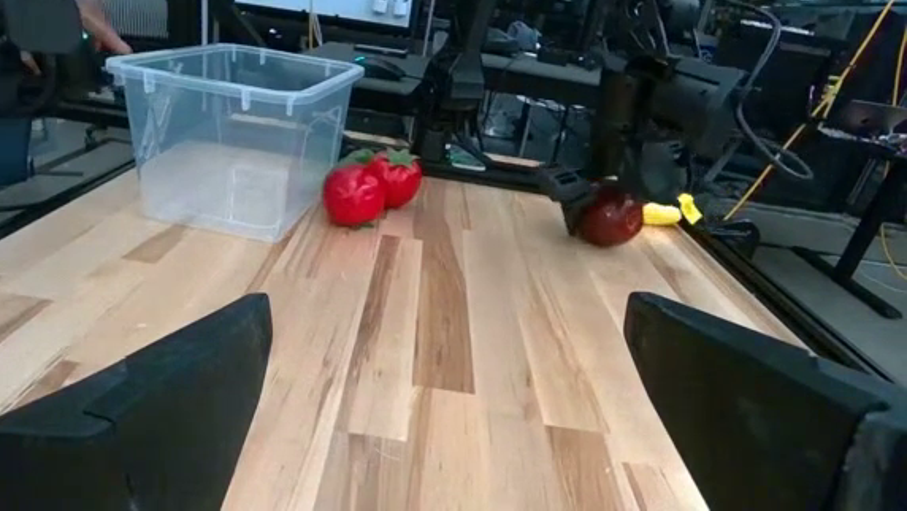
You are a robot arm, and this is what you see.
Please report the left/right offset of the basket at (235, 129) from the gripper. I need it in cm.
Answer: Left 16.2 centimetres.
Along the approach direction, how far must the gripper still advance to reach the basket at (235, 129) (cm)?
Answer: 34.9 centimetres.
